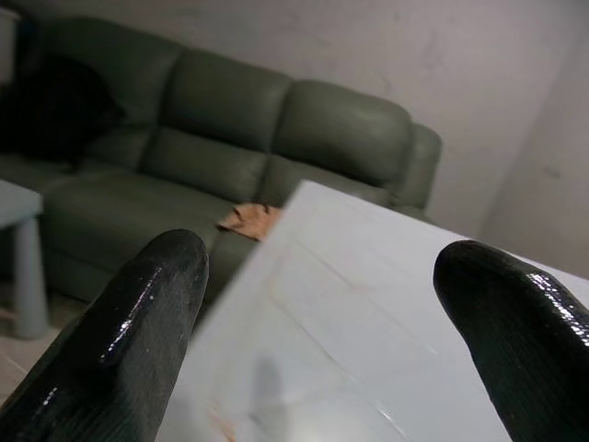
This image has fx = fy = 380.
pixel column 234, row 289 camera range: 35.3 cm.
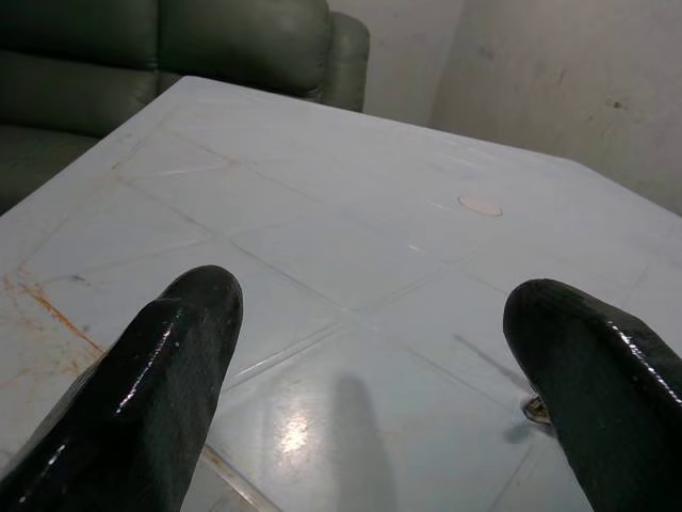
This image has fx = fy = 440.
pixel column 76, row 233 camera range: 25.7 cm.
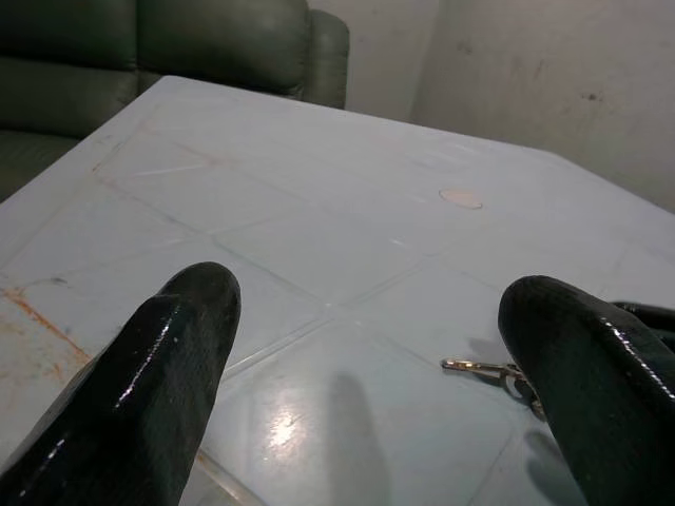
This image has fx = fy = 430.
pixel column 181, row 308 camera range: 7.5 cm.
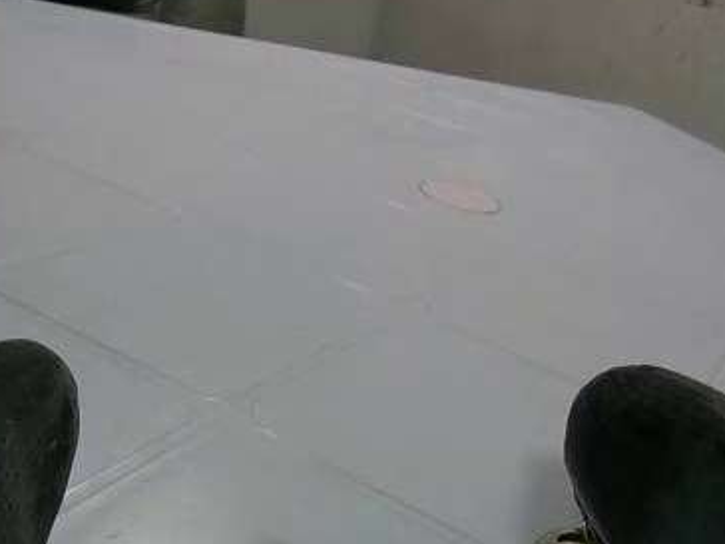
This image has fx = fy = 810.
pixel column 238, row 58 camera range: 69.2 cm.
